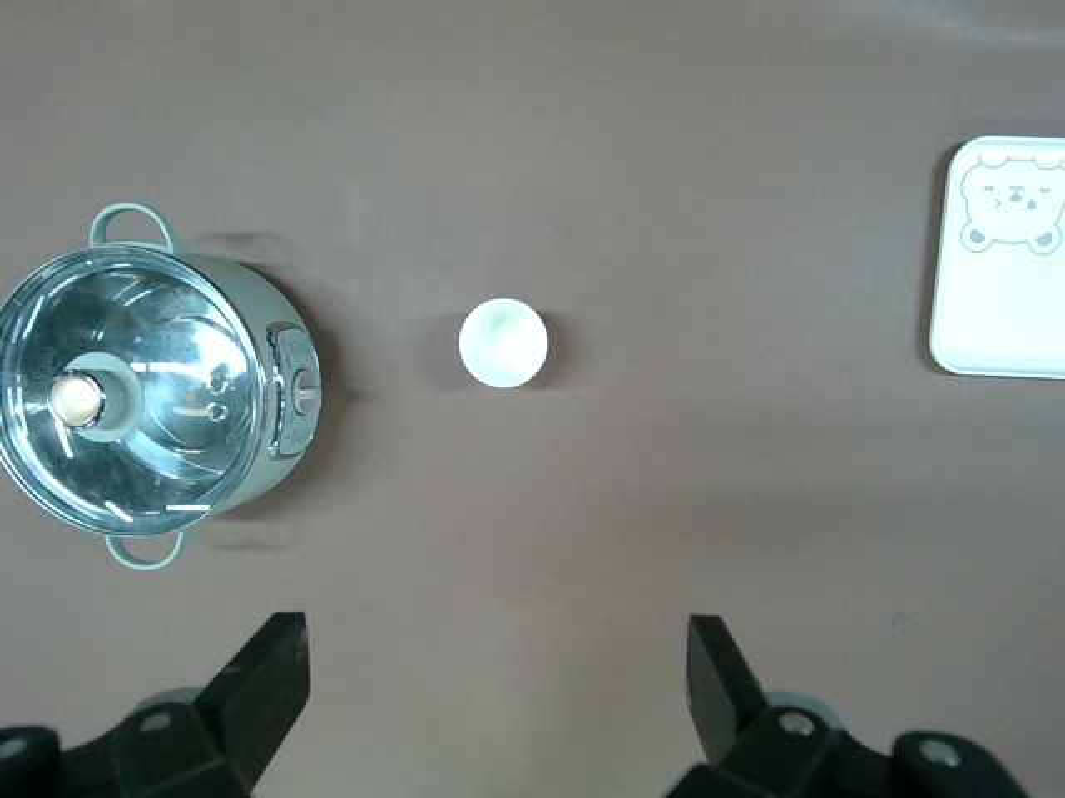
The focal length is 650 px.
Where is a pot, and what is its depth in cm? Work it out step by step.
Position in the image: (160, 374)
Edges: (33, 272), (256, 496)
Size in the image = √((256 - 33)² + (496 - 272)²) = 316 px
Physical size ≈ 25.2 cm
Depth = focal length · physical size / size in the image = 650 · 25.2 / 316 = 51.8 cm
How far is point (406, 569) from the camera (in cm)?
66.8
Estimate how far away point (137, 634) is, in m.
0.690
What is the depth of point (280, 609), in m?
0.680
